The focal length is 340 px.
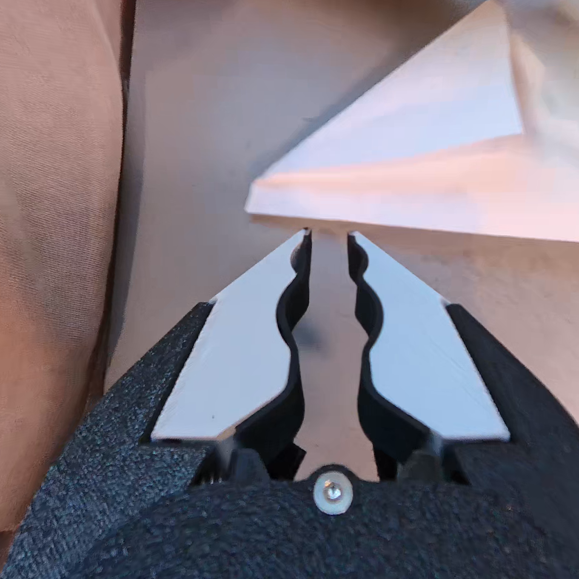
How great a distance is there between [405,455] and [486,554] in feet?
0.09

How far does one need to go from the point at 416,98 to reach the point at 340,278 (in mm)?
108

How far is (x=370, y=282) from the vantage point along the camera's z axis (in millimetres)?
102

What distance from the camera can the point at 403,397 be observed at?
0.07 meters

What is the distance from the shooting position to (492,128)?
166mm

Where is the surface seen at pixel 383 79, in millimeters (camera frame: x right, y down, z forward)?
(53, -118, 181)

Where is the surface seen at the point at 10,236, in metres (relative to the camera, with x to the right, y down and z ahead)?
(-0.107, -0.021, 0.149)

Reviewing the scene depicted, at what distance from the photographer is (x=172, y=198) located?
200mm

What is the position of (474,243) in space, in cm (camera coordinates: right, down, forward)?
(9.5, -2.4, 16.3)

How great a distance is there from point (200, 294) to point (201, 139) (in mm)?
89

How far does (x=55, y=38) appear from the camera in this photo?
0.17 metres

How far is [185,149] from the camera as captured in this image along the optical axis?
0.20 metres

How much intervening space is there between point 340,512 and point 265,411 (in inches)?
0.93

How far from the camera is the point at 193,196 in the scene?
0.20 m

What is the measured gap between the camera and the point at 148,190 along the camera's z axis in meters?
0.20

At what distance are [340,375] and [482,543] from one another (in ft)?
0.41

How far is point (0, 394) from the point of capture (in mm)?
158
